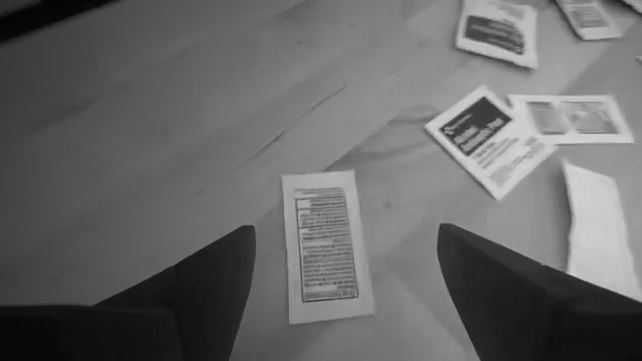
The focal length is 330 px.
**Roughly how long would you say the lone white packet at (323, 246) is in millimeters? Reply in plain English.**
Somewhere around 61 mm.

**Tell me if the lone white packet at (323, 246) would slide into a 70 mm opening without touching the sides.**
yes

